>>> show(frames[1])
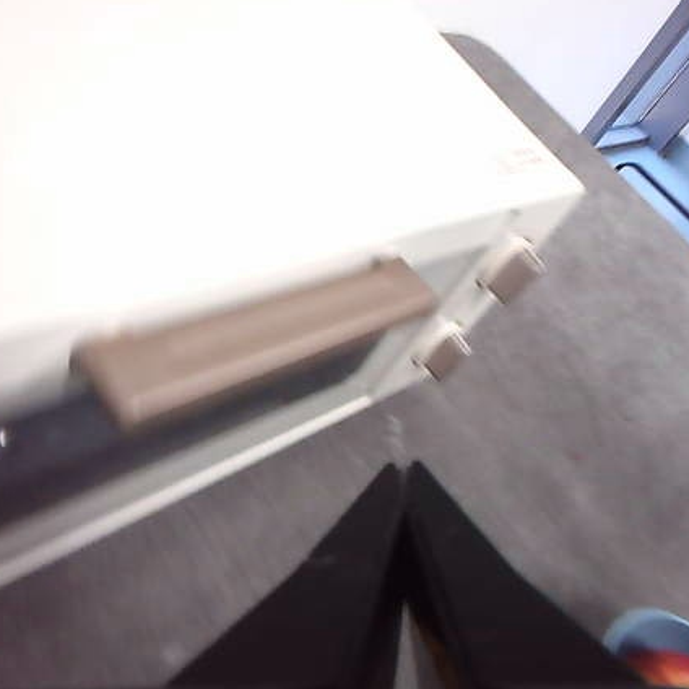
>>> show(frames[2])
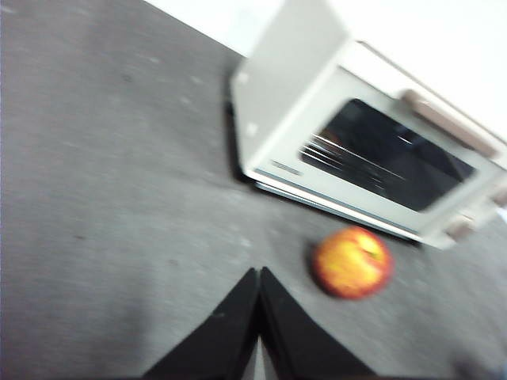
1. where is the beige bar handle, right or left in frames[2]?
right
